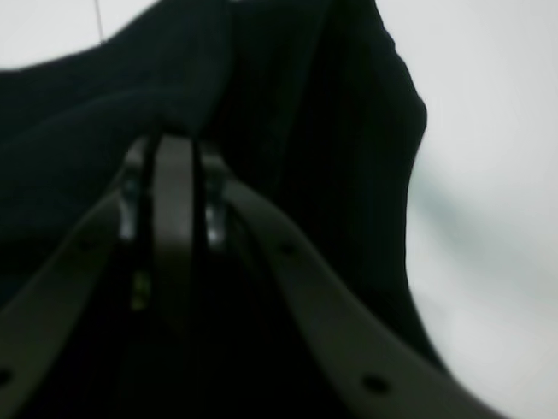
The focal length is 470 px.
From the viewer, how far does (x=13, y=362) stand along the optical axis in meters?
0.054

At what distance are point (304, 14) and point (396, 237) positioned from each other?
89mm

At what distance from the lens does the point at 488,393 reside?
0.206 metres

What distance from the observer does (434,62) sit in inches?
7.79

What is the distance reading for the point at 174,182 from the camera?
0.100 meters

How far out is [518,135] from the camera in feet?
0.649

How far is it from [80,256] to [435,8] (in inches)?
6.84

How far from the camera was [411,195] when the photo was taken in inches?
7.67

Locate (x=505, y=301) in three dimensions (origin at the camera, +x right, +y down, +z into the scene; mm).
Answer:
(86, 36, 203)

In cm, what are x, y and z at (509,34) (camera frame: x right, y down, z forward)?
(8.4, -6.5, 19.6)

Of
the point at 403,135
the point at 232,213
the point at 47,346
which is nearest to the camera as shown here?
the point at 47,346

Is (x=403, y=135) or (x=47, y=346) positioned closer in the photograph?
(x=47, y=346)

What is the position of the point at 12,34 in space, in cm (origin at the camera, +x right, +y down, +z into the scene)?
(-12.9, -8.6, 20.8)

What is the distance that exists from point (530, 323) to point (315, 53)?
133 mm

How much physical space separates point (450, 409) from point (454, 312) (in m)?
0.155

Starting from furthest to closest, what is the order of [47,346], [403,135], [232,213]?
[403,135]
[232,213]
[47,346]

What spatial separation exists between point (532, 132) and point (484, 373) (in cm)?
9.5

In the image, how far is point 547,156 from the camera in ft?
0.649

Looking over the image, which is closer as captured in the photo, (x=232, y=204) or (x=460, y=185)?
(x=232, y=204)

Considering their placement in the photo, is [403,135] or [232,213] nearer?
[232,213]

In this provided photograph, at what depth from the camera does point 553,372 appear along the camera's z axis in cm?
20.4

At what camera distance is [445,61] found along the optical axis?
19.8cm
